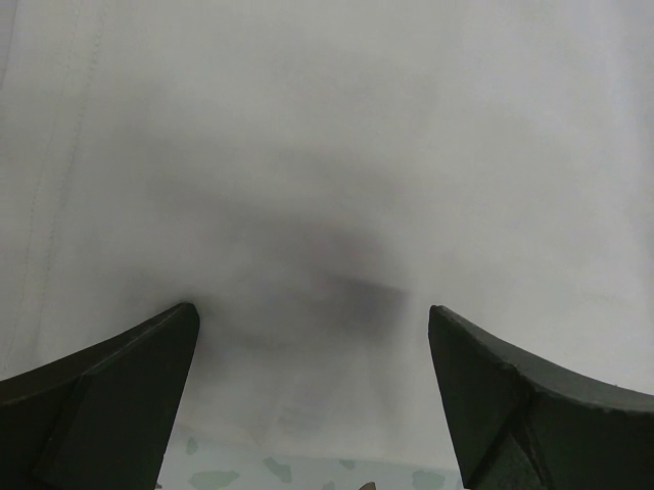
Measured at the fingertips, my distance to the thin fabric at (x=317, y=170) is 0.05 metres.
